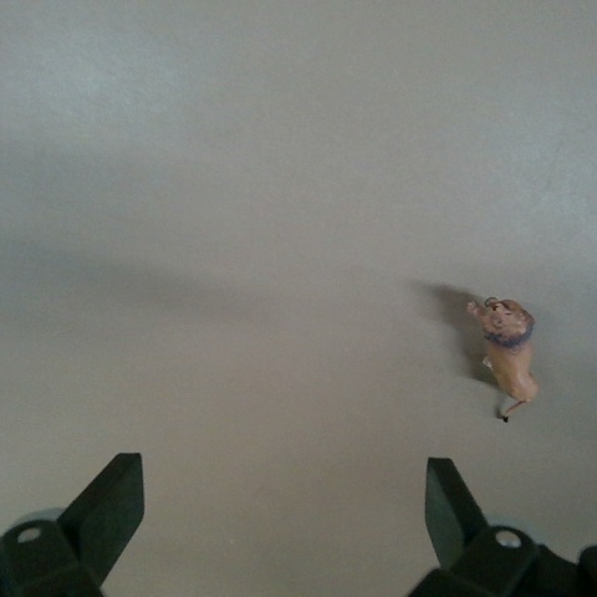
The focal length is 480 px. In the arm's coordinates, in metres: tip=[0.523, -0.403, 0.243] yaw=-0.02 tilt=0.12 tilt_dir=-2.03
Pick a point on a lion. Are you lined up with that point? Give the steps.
Lion: at (506, 322)
Spot straight below the gripper: (318, 319)
Error right in the picture ≈ 0.131 m
Error up in the picture ≈ 0.014 m
Picture right, in the arm's axes = (cos(yaw), sin(yaw)) = (cos(-0.02), sin(-0.02)) = (1.000, -0.020)
Picture up, in the arm's axes = (-sin(yaw), cos(yaw)) = (0.020, 1.000)
Move = error right · picture right + error up · picture up = 0.131 · (1.000, -0.020) + 0.014 · (0.020, 1.000) = (0.131, 0.011) m
New position = tip + move = (0.523, -0.403) + (0.131, 0.011) = (0.654, -0.392) m
Length of the move = √(0.131² + 0.011²) = 0.131 m
Lined up (within 0.02 m)? 0.131 ≥ 0.02, so no
